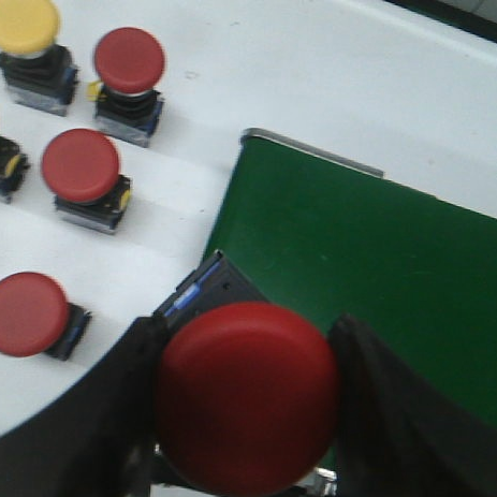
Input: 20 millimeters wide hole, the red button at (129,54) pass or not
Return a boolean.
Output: False
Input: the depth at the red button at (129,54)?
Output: 280 millimeters
